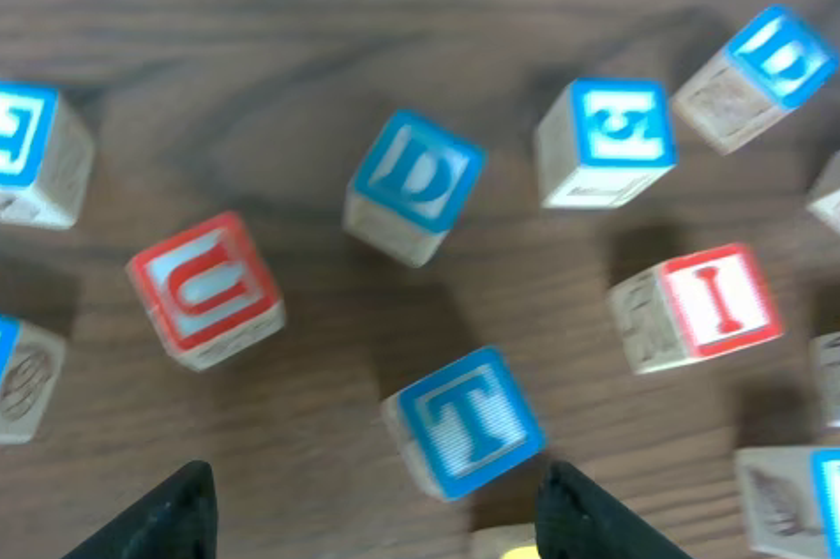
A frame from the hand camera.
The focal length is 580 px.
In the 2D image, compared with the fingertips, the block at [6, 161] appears higher.
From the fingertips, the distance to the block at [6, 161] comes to 13.0 cm.
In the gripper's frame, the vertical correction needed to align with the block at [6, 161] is 3.7 cm up.
